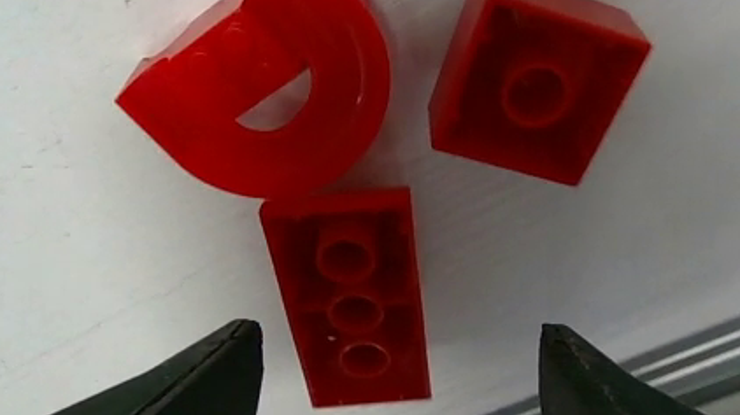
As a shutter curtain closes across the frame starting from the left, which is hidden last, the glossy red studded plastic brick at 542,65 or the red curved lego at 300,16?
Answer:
the glossy red studded plastic brick
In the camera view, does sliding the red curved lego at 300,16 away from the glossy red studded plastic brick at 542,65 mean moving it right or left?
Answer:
left
